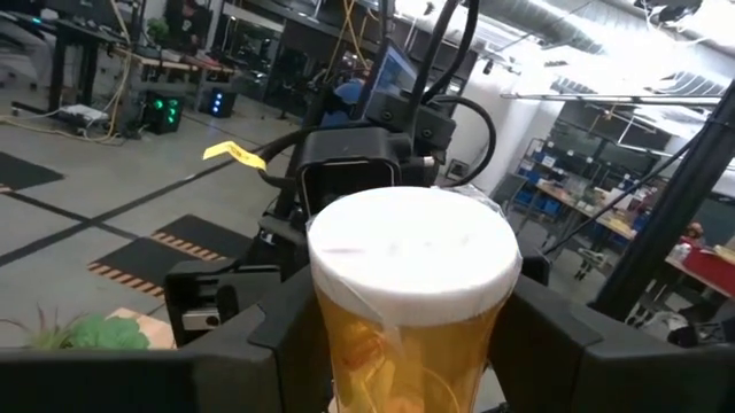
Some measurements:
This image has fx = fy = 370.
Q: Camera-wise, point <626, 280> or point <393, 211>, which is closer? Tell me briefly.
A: Point <393, 211>, it seems.
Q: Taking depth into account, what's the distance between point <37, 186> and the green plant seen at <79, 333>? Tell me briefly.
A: 2.76 m or so.
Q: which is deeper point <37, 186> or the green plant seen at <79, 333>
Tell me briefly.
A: Point <37, 186> lies farther out.
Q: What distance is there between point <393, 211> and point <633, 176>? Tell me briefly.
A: They're about 5.77 m apart.
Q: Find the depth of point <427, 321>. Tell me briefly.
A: I'd say 0.07 m.
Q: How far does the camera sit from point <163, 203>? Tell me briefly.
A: It's about 2.87 m away.
